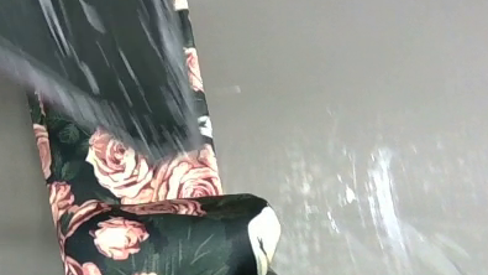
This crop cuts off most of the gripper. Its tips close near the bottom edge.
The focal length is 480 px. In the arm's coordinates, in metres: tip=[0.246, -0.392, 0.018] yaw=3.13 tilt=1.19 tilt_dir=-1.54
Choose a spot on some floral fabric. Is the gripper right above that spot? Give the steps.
Floral fabric: pixel (166, 257)
Going straight down, the gripper lands at: (177, 267)
Offset right in the picture: about 0.002 m
Offset up in the picture: about -0.005 m (as if seen from straight overhead; perspective puts the point's pixel above the landing spot)
Picture right, in the arm's axes = (cos(yaw), sin(yaw)) = (cos(3.13), sin(3.13)) = (-1.000, 0.012)
Picture up, in the arm's axes = (-sin(yaw), cos(yaw)) = (-0.012, -1.000)
Move = offset right * picture right + offset up * picture up = 0.002 * (-1.000, 0.012) + (-0.005) * (-0.012, -1.000) = (-0.002, 0.005) m
New position = tip + move = (0.246, -0.392) + (-0.002, 0.005) = (0.244, -0.387) m
Length of the move = sqrt((-0.002)^2 + 0.005^2) = 0.005 m
Lined up (within 0.02 m)? 0.005 < 0.02, so yes
